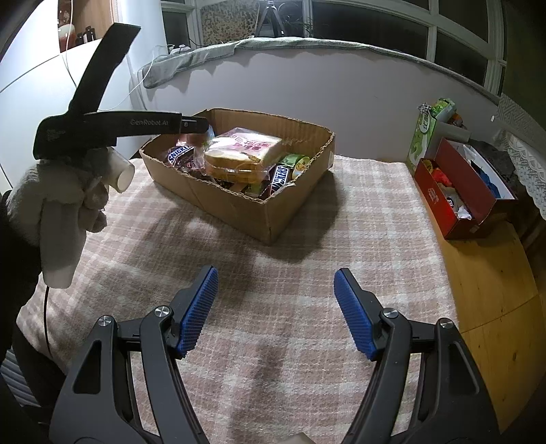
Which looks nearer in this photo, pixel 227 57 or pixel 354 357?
pixel 354 357

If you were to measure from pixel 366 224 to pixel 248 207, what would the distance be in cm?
13.7

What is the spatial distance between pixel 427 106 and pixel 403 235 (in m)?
0.65

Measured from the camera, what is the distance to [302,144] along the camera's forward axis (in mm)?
299

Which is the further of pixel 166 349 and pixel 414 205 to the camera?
pixel 414 205

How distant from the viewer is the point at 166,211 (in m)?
0.26

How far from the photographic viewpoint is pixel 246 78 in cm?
59.0

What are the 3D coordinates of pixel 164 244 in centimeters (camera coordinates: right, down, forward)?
(-13.0, 3.4, 22.6)

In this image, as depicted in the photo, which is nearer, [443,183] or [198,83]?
[443,183]

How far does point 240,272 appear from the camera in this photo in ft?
0.65

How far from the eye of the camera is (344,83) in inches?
22.23

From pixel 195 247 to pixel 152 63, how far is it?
785 millimetres

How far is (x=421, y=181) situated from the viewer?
598 millimetres

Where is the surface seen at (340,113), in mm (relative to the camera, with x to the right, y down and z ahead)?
(232, -356, 648)

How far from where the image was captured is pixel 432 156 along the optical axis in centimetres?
57.8

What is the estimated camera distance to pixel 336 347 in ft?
0.46

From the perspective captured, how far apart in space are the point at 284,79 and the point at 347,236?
23.38 inches

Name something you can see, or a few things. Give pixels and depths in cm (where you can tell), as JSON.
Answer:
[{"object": "pink checked cloth", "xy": [273, 342], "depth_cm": 14.7}, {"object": "red shoe box", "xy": [468, 191]}, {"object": "bare wooden tabletop", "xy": [495, 273]}, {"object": "green carton", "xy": [427, 137], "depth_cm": 55.9}]
